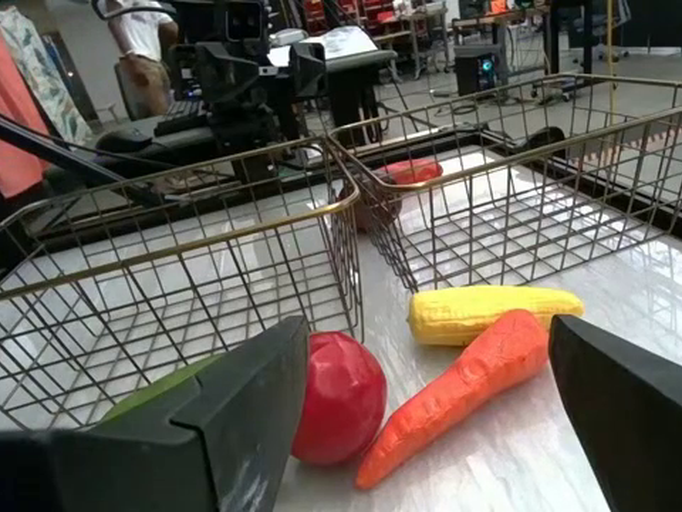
(1) How much more distant than the point at (330,467) is the point at (658,243) (cm)? Just the number.
Solution: 12.8
(2) How much more distant than the carrot at (459,391) is the point at (71,22) (cm)? Just the number.
Solution: 450.6
(3) How much more distant than the point at (532,363) is the point at (516,305) (cm)? Just the number.
Solution: 4.8
(4) How much more distant than the point at (638,447) is the point at (471,309) (cm)? Just the number.
Solution: 25.2
